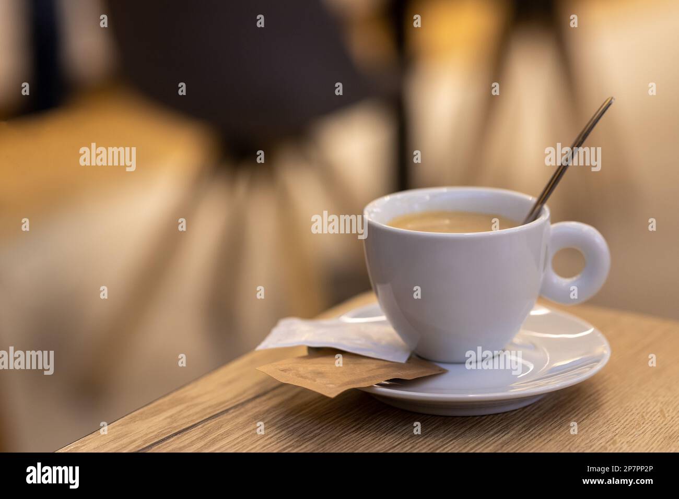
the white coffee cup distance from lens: 0.458 meters
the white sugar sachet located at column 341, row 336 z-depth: 0.504 meters
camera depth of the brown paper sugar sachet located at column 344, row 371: 0.465 meters
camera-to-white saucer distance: 0.458 meters
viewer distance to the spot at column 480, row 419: 0.461 meters
